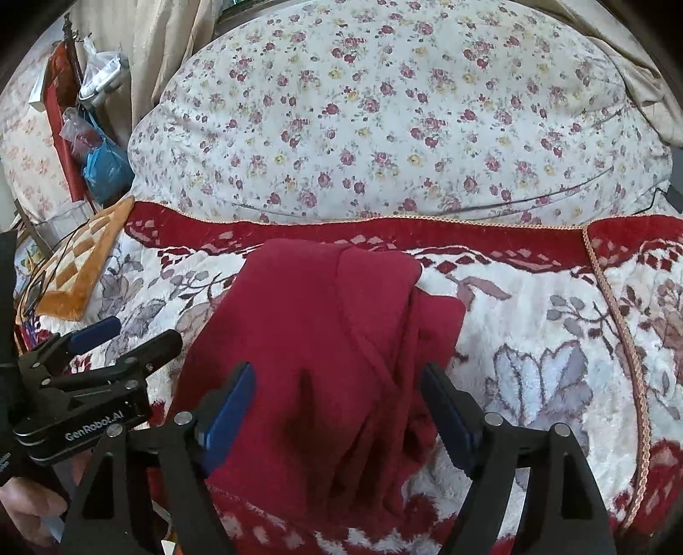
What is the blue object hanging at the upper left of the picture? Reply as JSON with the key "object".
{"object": "plastic bag"}
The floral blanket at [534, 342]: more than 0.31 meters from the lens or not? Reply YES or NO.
NO
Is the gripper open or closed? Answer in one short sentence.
The gripper is open.
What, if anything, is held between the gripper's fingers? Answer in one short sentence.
The gripper isn't holding anything.
